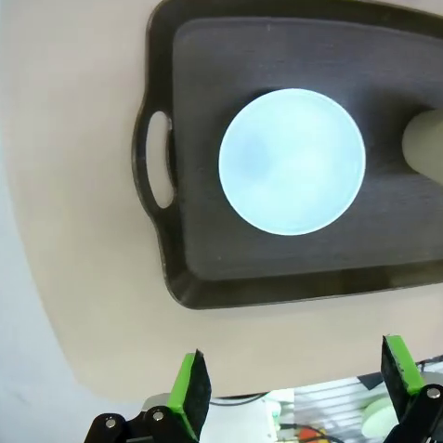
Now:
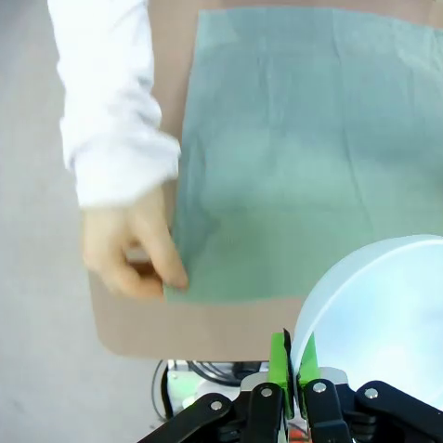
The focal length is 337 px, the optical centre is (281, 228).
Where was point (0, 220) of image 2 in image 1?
out of view
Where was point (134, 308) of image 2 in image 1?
[116, 348]
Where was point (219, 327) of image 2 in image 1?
[224, 358]
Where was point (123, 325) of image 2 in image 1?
[108, 366]
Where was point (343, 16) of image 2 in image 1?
out of view
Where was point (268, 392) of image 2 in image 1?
on the gripper
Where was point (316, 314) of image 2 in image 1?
moved
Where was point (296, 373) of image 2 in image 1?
on the gripper
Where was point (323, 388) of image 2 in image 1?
on the gripper
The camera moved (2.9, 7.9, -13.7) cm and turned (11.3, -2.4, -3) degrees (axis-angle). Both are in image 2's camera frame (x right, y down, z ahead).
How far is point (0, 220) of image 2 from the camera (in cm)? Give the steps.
Match in image 1: out of view, so can't triangulate
Depth by eye ≈ 114.1 cm
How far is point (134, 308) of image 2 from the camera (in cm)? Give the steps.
Match in image 1: (116, 348)
Lens distortion: too large to triangulate
Depth by eye ≈ 46.1 cm
